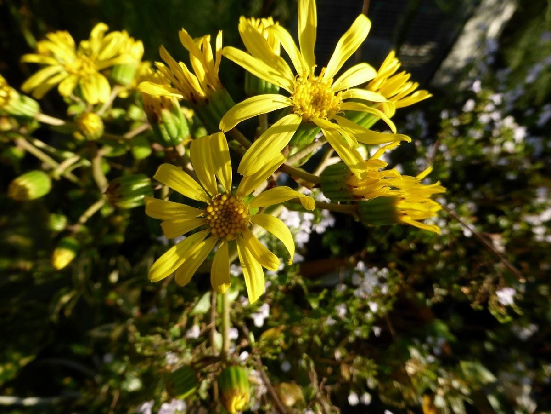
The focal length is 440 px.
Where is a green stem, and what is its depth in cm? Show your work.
Location: (225, 325)
Opposite edges: (225, 359), (226, 290)
Size in pixels = √((226 − 225)² + (359 − 290)²) = 69 px
Real size ≈ 2.4 cm
Distance = focal length × real size / size in pixels = 440 × 2.4 / 69 = 15.3 cm
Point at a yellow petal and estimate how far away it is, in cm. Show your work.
Location: (368, 133)
Opposite edges: (333, 117), (410, 141)
Size in pixels = √((410 − 333)² + (141 − 117)²) = 81 px
Real size ≈ 2.3 cm
Distance = focal length × real size / size in pixels = 440 × 2.3 / 81 = 12.5 cm
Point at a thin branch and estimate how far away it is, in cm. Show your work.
Location: (489, 246)
Opposite edges: (443, 205), (525, 280)
Size in pixels = √((525 − 443)² + (280 − 205)²) = 111 px
Real size ≈ 4.2 cm
Distance = focal length × real size / size in pixels = 440 × 4.2 / 111 = 16.6 cm
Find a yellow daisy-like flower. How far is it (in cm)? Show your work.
Location: (219, 218)
Opposite edges: (193, 142), (250, 301)
Size in pixels = √((250 − 193)² + (301 − 142)²) = 169 px
Real size ≈ 4.9 cm
Distance = focal length × real size / size in pixels = 440 × 4.9 / 169 = 12.8 cm
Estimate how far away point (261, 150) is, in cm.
11.9
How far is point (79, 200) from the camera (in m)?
0.225
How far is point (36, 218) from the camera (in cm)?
22.7
